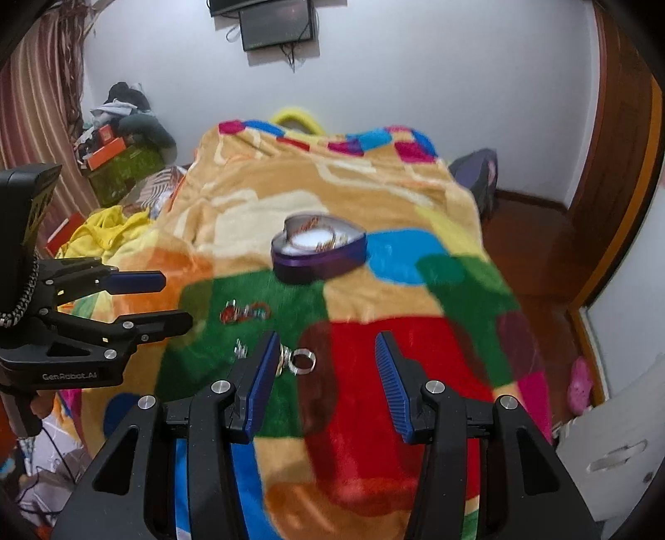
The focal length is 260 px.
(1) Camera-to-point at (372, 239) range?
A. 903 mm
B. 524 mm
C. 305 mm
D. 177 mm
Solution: C
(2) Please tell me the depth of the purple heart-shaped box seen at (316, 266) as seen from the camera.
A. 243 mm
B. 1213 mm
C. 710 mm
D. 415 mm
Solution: A
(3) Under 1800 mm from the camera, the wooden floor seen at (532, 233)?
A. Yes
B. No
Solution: A
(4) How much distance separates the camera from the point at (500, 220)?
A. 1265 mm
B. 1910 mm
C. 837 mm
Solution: A
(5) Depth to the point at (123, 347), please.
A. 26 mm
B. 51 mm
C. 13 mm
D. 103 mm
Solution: D
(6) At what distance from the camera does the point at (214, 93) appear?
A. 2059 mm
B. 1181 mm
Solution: B
